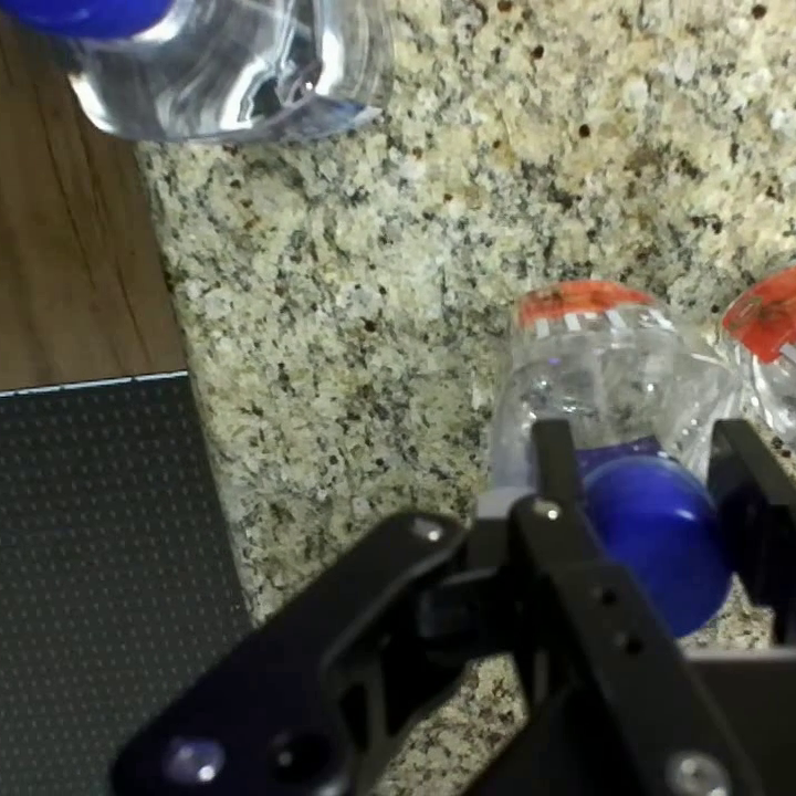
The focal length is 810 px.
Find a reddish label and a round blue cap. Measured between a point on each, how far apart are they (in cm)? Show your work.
Reddish label: pixel (788, 300), depth ≈ 27.7 cm
Round blue cap: pixel (651, 512), depth ≈ 14.6 cm
Difference across the image ≈ 9.0 cm
Depth difference = 27.7 - 14.6 = 13.1 cm
Total distance = √(difference across the image² + depth difference²) = √(9.0² + 13.1²) = 15.9 cm
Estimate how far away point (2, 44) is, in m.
1.10
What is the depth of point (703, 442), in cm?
18.6
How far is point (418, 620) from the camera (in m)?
0.11
